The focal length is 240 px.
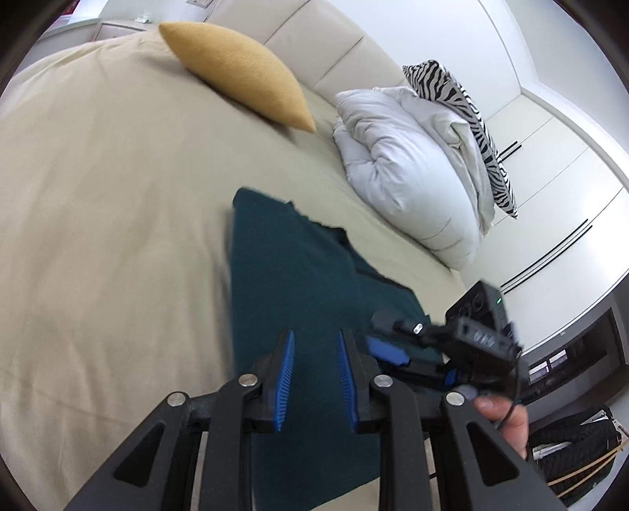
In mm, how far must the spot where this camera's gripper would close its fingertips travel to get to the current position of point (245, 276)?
72

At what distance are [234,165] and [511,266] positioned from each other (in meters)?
1.79

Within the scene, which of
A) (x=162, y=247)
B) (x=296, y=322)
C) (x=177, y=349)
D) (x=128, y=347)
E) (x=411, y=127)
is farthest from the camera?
(x=411, y=127)

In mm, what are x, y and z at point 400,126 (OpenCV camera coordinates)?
(197, -337, 464)

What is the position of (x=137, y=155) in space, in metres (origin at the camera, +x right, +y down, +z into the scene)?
(-0.157, -0.103, 0.151)

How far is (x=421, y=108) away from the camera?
1.536 ft

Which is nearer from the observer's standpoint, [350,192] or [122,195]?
[122,195]

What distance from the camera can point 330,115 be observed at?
0.99 metres

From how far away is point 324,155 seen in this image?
525 mm

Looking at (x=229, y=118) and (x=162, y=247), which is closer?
(x=162, y=247)

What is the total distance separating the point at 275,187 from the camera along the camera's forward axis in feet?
0.92

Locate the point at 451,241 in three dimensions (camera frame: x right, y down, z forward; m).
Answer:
(0.376, -0.083, 0.590)

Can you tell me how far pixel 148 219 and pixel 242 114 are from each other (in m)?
0.31

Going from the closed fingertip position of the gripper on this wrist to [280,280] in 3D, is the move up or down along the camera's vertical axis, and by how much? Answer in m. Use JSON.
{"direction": "up", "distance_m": 0.028}

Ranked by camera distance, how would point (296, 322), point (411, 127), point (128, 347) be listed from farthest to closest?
point (411, 127) → point (296, 322) → point (128, 347)

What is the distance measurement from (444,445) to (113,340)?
0.493 feet

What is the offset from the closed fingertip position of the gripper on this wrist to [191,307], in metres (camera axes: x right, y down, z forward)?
(-0.076, -0.012, 0.003)

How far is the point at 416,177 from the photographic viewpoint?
431 mm

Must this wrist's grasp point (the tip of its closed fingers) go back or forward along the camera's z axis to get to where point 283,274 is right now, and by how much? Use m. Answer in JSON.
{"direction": "forward", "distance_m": 0.067}

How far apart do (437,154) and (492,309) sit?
41.6 cm

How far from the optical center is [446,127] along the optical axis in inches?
16.46

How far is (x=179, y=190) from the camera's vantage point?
0.561 ft

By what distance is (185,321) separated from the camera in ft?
0.41

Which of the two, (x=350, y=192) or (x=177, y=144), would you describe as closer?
(x=177, y=144)

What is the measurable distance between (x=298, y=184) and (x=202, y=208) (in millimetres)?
178

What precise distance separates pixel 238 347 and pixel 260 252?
0.08m

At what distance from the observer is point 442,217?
0.50m
